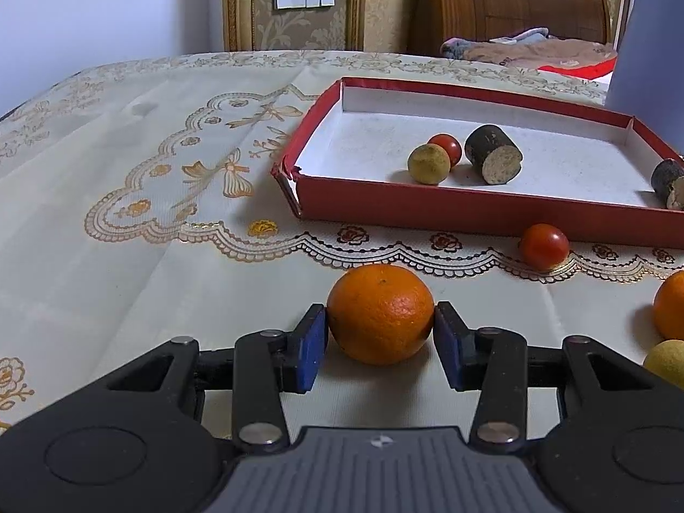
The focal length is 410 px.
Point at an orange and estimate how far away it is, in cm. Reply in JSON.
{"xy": [380, 315], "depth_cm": 13.8}
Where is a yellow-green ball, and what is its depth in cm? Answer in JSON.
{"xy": [429, 164], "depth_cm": 26.9}
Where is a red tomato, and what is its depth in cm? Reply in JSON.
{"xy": [544, 245], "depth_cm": 20.7}
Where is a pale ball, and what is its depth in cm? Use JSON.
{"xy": [671, 364], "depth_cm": 13.6}
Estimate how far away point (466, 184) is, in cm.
28.7
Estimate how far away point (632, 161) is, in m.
0.35
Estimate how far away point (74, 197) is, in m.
0.24
